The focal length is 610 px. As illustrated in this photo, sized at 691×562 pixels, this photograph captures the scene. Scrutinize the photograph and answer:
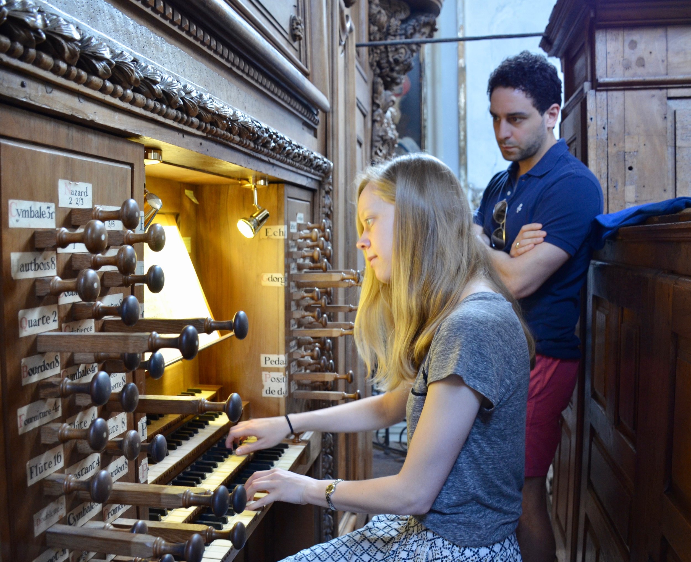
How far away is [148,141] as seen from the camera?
1.17m

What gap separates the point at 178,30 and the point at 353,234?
1.82m

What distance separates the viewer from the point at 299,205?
2.23 meters

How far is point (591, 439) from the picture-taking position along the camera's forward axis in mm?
2361

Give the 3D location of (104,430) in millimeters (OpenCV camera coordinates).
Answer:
(-338, 209, 849)

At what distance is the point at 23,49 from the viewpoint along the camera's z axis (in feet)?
2.49

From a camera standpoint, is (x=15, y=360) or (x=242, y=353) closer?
(x=15, y=360)

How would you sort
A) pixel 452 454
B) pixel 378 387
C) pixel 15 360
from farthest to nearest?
1. pixel 378 387
2. pixel 452 454
3. pixel 15 360

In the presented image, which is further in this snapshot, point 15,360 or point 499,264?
point 499,264

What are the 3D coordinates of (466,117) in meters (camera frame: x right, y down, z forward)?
(1.41, -1.91, 7.04)

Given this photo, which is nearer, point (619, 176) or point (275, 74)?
point (275, 74)

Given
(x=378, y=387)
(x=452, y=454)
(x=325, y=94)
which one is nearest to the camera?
(x=452, y=454)

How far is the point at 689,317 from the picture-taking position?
1.34m

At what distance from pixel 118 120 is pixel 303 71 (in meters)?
1.30

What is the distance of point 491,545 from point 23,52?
1.26 metres

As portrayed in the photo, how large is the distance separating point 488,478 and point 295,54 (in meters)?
1.56

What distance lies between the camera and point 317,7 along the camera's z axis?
7.55 feet

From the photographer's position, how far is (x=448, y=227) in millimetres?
1468

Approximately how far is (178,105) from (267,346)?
107 centimetres

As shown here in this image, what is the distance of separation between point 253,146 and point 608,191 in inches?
69.3

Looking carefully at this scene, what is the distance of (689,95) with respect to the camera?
2615mm

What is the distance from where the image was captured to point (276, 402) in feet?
6.84

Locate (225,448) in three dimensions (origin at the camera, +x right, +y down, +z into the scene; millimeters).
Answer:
(-363, 504, 1824)
